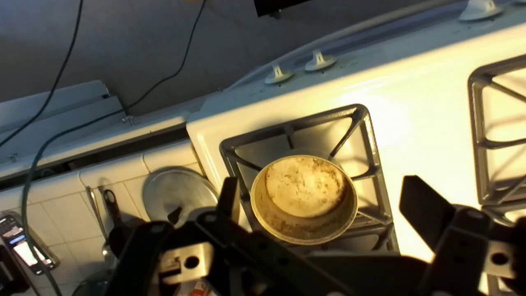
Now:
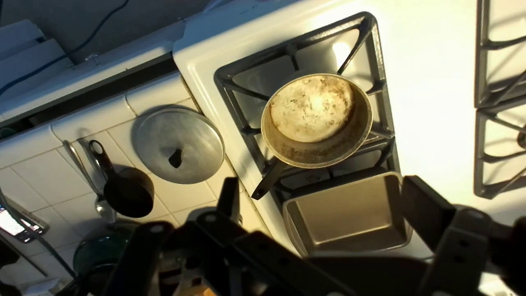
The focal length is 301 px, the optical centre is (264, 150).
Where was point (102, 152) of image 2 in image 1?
[113, 201]
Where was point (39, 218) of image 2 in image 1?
[53, 253]
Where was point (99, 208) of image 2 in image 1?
[105, 252]
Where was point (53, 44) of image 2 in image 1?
[114, 100]
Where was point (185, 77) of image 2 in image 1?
[194, 144]
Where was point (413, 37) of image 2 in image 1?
[406, 129]
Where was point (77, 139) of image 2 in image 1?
[97, 187]
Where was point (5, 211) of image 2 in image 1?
[26, 242]
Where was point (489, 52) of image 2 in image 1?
[488, 150]
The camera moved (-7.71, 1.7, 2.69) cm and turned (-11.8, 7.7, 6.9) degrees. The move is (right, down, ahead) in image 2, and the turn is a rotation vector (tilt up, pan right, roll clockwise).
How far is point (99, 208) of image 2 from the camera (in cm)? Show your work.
Same point in image 1: (105, 252)
Lens distortion: small
With the camera's turn undone = (105, 252) rotated by (11.8, -7.7, -6.9) degrees = (70, 213)
Parallax in x = 70 - 99 = -29 px
Pixels from centre = 70 - 264 = -194 px
Depth = (focal length * move right - pixels from centre * move ahead) / parallax = (301 * (-7.71) - (-194) * 2.69) / (-29) = (-2320.71 - (-521.86)) / (-29) = -1798.85 / (-29) = 62.0 cm
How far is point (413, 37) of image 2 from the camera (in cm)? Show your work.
Same point in image 1: (406, 129)
Lens distortion: small
With the camera's turn undone = (406, 129) rotated by (11.8, -7.7, -6.9) degrees = (357, 53)
Parallax in x = 357 - 413 = -56 px
Pixels from centre = 357 - 264 = 93 px
Depth = (focal length * move right - pixels from centre * move ahead) / parallax = (301 * (-7.71) - 93 * 2.69) / (-56) = (-2320.71 - 250.17) / (-56) = -2570.88 / (-56) = 45.9 cm
